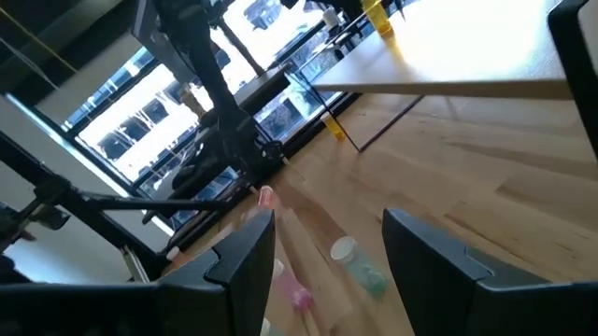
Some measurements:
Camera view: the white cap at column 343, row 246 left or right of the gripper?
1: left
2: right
2
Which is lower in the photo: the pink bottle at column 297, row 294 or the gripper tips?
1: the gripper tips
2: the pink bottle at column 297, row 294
2
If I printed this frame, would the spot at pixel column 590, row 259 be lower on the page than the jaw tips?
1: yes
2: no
1
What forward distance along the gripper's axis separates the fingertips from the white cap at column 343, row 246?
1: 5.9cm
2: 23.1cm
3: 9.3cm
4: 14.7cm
4
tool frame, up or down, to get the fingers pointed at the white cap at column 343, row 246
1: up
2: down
2
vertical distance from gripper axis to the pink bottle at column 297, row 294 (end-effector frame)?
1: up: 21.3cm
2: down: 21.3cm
2
